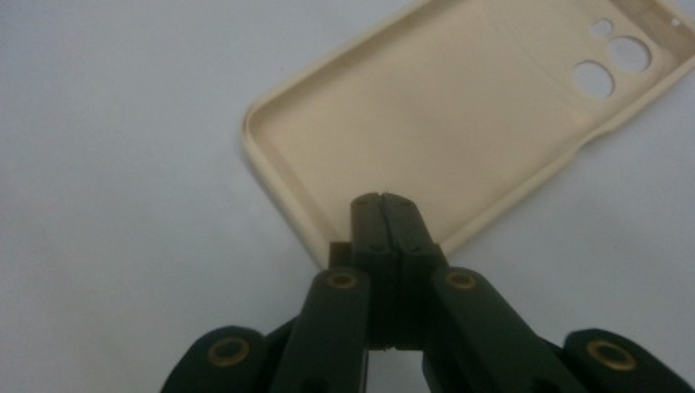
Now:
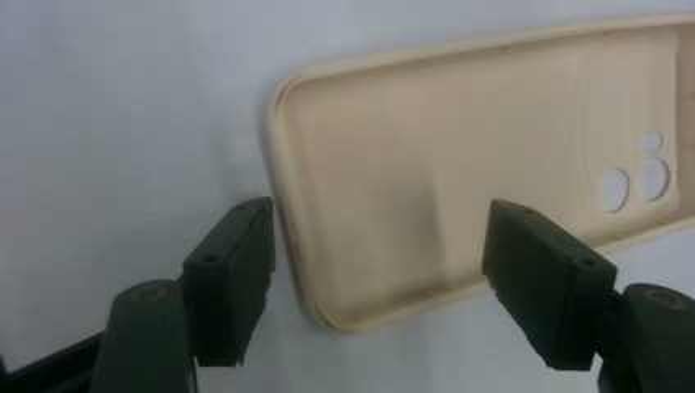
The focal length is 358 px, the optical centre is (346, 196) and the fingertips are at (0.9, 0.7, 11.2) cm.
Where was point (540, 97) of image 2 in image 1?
[465, 44]
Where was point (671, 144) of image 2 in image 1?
[624, 21]
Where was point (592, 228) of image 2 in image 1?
[592, 119]
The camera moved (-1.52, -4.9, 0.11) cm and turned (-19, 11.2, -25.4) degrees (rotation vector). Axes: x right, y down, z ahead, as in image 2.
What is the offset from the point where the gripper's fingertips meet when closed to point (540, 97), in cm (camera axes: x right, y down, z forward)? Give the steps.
In image 1: (465, 44)
Lens distortion: small
With the camera's turn undone = (465, 44) rotated by (19, -11.2, 25.4) degrees = (494, -38)
Parallax in y = -38 − 97 = -135 px
Pixels from centre = -38 − 196 = -234 px
Depth = (focal length × move down − pixels from centre × move ahead) ÷ parallax = (358 × (-4.9) − (-234) × 0.11) ÷ (-135) = (-1754.2 − (-25.74)) ÷ (-135) = -1728.46 ÷ (-135) = 12.8 cm
Right of the camera = (x − centre x) × depth ÷ focal length = (540 − 346) × 12.8 ÷ 358 = 6.9 cm
Down from the camera = (y − centre y) × depth ÷ focal length = (97 − 196) × 12.8 ÷ 358 = -3.5 cm
Offset = (right, down, depth) − fingertips = (6.9, -3.5, 12.8) − (0.9, 0.7, 11.2) = (6.0, -4.2, 1.6) cm
Would the fingertips close on that exact spot? no
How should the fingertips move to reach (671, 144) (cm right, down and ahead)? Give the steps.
In image 1: (624, 21)
Lens distortion: small
With the camera's turn undone = (624, 21) rotated by (19, -11.2, 25.4) degrees = (632, 27)
Parallax in y = 27 − 144 = -117 px
Pixels from centre = 27 − 196 = -169 px
Depth = (focal length × move down − pixels from centre × move ahead) ÷ parallax = (358 × (-4.9) − (-169) × 0.11) ÷ (-117) = (-1754.2 − (-18.59)) ÷ (-117) = -1735.61 ÷ (-117) = 14.8 cm
Right of the camera ≈ 13.6 cm
Down from the camera ≈ -2.2 cm
Offset = (right, down, depth) − fingertips = (13.6, -2.2, 14.8) − (0.9, 0.7, 11.2) = (12.7, -2.9, 3.6) cm
Would the fingertips close on that exact spot? no
